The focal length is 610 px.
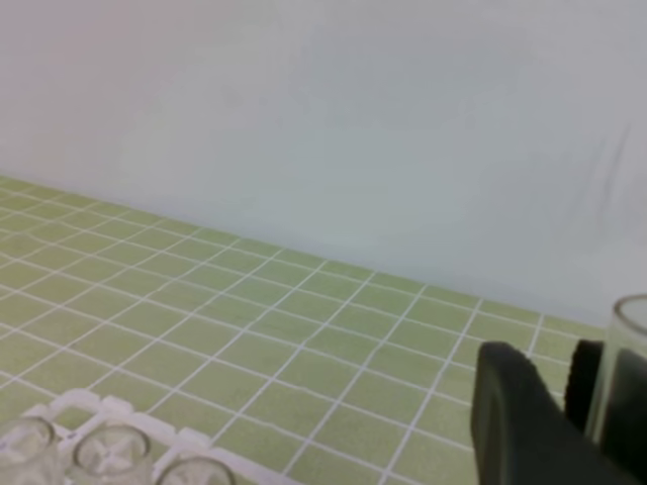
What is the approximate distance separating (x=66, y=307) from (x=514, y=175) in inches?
13.98

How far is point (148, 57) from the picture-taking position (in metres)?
0.58

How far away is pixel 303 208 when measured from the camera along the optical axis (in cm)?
56.8

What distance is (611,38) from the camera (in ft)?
1.36

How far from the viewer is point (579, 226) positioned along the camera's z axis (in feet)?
1.54

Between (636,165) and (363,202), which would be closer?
(636,165)

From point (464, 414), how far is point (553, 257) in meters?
0.18

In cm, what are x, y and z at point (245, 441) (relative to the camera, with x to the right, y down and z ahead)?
(-3.7, 10.1, 34.3)

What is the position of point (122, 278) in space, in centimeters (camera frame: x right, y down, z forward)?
(-15.7, 1.5, 51.2)

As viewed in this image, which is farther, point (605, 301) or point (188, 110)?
point (188, 110)

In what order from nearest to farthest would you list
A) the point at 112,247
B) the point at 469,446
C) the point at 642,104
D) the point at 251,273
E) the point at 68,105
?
the point at 469,446, the point at 642,104, the point at 251,273, the point at 112,247, the point at 68,105

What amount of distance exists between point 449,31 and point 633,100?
13.6cm

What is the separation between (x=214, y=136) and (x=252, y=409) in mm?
303

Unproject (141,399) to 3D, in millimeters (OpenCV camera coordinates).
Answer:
(-103, 84, 372)

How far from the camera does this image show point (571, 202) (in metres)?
0.47

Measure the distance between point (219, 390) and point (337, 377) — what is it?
0.249ft

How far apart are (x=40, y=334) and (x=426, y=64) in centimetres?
34.4

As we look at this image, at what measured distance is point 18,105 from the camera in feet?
2.24

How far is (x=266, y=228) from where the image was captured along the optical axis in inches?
23.38

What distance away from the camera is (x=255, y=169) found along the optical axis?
57.6cm

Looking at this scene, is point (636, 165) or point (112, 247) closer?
point (636, 165)

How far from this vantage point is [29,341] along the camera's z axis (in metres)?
0.42

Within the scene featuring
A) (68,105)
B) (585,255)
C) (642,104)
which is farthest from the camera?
(68,105)
